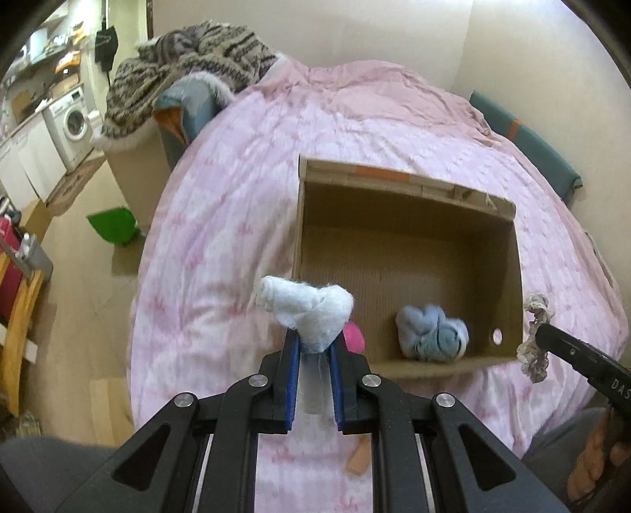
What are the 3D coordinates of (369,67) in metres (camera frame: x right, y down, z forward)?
(0.322, -1.125, 1.101)

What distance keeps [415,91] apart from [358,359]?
4.794 feet

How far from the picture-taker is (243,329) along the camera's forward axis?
0.286 m

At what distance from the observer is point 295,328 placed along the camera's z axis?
0.348 feet

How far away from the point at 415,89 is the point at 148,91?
1.280 meters

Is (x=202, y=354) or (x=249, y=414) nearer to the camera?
(x=249, y=414)

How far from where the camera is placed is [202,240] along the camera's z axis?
0.349m

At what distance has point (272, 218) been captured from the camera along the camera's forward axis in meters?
0.400

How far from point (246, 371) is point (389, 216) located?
25.3cm

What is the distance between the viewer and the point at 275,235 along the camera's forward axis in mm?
378

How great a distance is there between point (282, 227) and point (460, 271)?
292 millimetres

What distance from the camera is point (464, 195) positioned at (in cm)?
37.6

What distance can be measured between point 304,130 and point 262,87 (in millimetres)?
286

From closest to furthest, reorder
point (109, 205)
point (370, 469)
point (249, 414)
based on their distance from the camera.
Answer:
point (249, 414) < point (370, 469) < point (109, 205)

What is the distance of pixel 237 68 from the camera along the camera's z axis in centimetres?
53.0

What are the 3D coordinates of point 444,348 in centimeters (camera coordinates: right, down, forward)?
(14.5, 10.1, 23.3)

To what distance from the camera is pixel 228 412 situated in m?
0.058

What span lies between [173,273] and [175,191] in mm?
150

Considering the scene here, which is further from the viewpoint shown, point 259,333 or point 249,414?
point 259,333

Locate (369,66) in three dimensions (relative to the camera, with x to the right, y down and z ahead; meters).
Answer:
(0.318, -1.133, 1.102)

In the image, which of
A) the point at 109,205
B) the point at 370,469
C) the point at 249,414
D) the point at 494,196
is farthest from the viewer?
the point at 109,205

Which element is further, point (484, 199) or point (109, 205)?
point (109, 205)

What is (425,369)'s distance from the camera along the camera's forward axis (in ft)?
0.689
